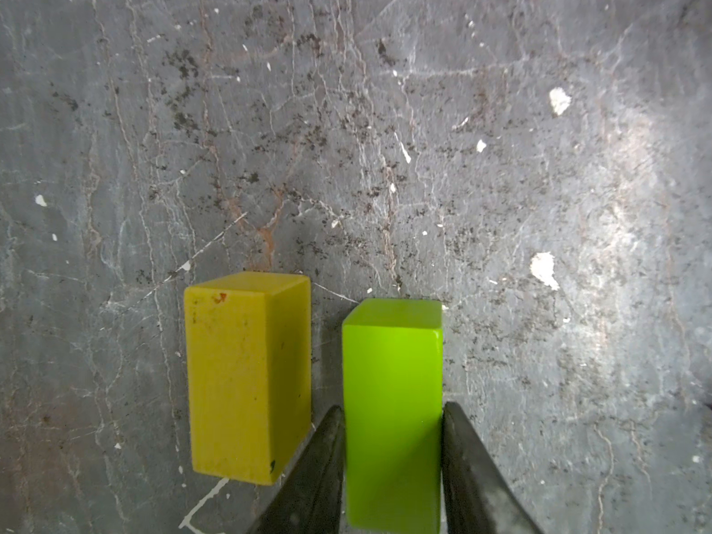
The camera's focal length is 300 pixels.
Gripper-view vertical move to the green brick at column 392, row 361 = up
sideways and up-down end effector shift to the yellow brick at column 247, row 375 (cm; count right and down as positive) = (-4, -2)
